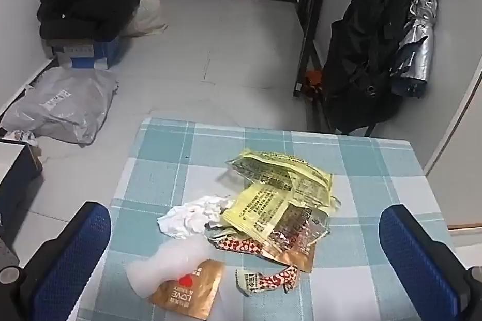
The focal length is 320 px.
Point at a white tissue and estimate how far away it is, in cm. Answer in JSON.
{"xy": [186, 219], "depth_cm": 32.3}
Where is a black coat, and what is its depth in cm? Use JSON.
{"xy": [77, 14], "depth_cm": 107.0}
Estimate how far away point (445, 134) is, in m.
0.50
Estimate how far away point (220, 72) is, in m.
1.46
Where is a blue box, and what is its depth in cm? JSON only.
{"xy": [72, 54], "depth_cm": 129.9}
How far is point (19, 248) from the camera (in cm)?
64.9
